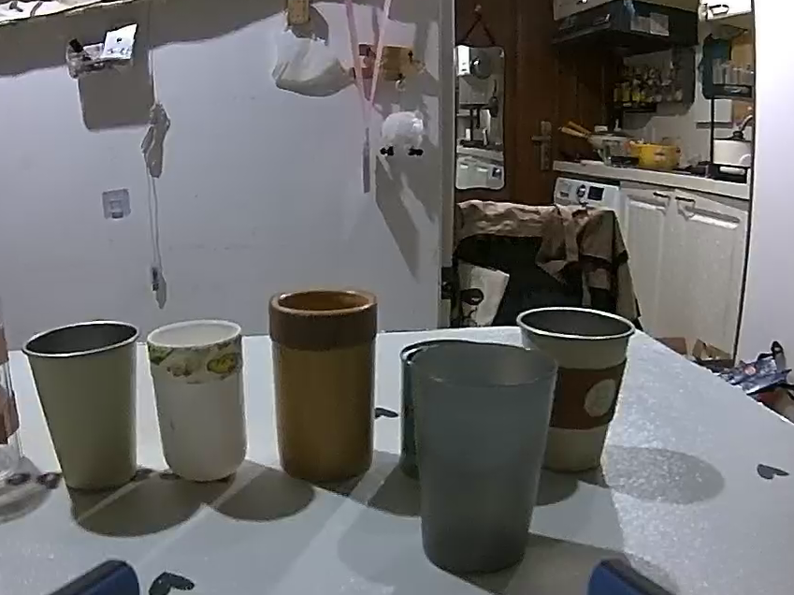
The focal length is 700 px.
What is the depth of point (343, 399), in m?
0.45
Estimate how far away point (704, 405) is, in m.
0.59
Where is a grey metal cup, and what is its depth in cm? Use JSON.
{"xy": [482, 400], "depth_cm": 32.8}
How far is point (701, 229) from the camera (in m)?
2.12
